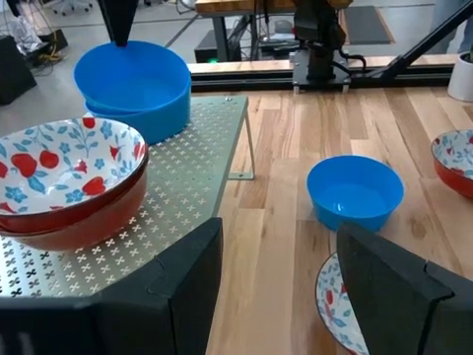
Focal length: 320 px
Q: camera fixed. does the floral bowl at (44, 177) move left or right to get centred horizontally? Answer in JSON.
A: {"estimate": "right"}
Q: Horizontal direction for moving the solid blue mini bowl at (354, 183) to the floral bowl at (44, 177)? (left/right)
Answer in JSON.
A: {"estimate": "left"}
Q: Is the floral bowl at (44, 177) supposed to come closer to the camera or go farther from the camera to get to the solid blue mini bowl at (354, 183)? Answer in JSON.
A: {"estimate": "farther"}
